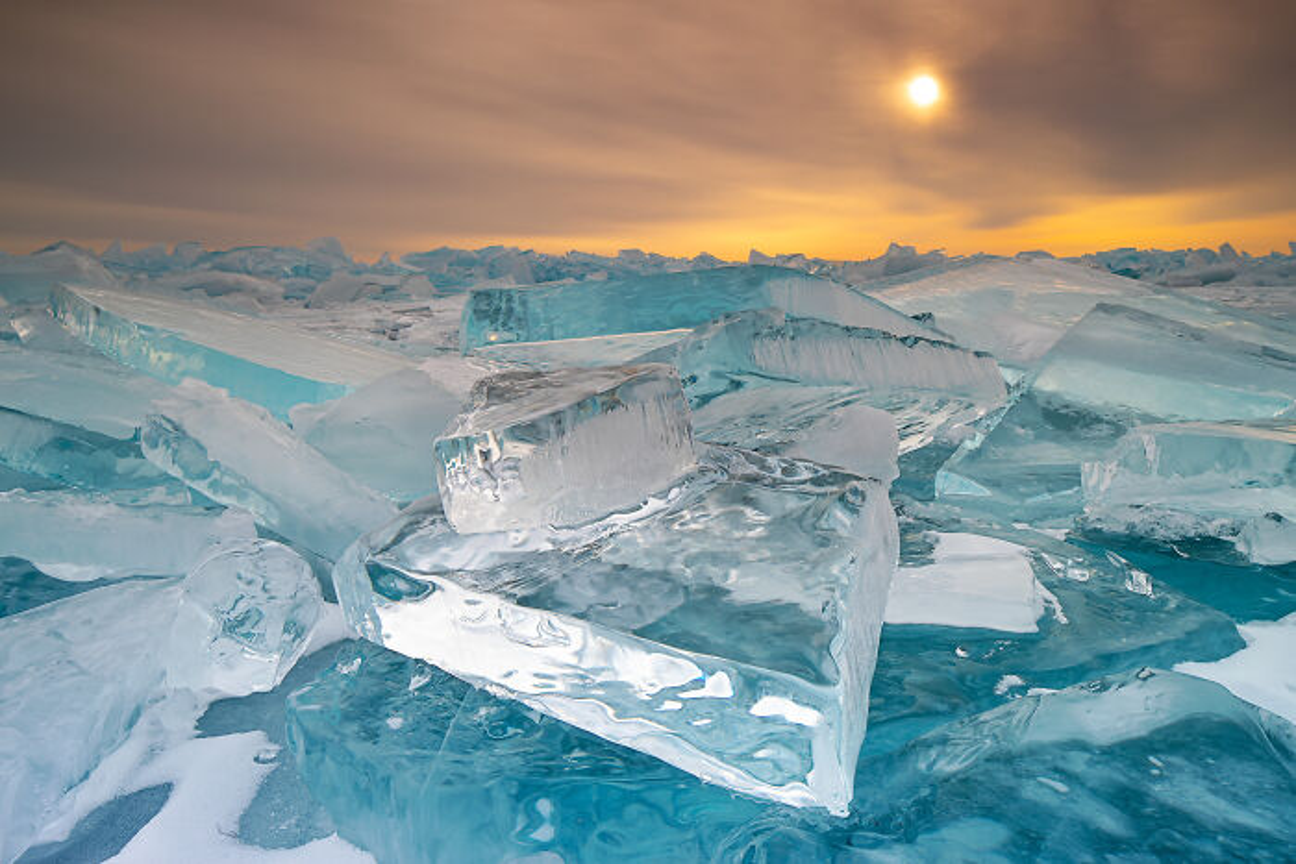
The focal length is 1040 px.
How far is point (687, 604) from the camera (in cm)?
170.2
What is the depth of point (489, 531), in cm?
197.2
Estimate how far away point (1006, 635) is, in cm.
201.9
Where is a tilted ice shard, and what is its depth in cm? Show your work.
Position in the image: (667, 617)
Edges: (339, 589), (878, 633)
Size in the image = √((878 − 339)² + (633 − 589)²) = 541 px
Real size ≈ 90.0 cm
Depth = focal length × real size ÷ size in the image = 1040 × 90.0 ÷ 541 = 173.0 cm
